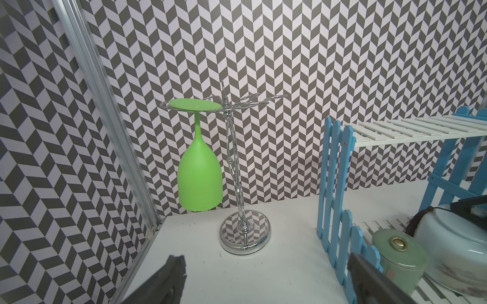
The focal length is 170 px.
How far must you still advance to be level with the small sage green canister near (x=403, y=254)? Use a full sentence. Ignoring sideways offset, the small sage green canister near (x=403, y=254) is ahead of the fingertips along the approach axis by 13.3 cm.
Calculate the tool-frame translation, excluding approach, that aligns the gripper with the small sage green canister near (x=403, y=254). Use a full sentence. Move the gripper 24.9 cm to the right and 17.6 cm down.
